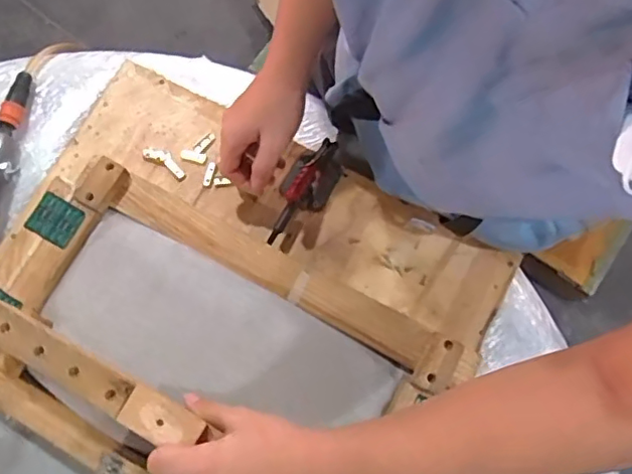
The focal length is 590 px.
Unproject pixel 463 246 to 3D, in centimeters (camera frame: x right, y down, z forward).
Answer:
(17.1, 1.1, 70.2)

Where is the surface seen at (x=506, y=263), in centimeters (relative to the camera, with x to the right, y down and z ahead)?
(21.8, 3.0, 69.7)

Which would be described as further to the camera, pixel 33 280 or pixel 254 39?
pixel 254 39

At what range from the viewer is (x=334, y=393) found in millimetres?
593

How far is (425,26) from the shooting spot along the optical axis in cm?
35.0

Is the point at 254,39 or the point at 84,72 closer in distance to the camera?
the point at 84,72

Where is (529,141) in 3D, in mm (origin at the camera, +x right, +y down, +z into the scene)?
(123, -55, 352)

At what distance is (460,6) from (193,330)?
16.09 inches

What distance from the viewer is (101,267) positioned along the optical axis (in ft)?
1.997

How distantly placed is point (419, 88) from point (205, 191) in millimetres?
348

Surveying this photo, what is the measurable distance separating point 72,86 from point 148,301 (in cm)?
33.1

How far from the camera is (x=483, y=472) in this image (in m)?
0.413

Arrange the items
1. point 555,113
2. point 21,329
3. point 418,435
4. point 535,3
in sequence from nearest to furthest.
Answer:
1. point 535,3
2. point 555,113
3. point 418,435
4. point 21,329

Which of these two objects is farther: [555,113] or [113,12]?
[113,12]

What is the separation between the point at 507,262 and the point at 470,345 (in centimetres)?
10.9

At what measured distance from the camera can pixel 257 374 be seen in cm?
58.4

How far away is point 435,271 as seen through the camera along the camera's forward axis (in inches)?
27.15

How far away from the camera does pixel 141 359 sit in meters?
0.573

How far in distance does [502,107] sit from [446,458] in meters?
0.237

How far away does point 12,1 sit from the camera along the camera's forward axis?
5.452 ft

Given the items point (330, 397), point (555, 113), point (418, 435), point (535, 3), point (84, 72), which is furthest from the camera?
point (84, 72)

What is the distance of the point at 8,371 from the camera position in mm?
579

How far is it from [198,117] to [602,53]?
528mm
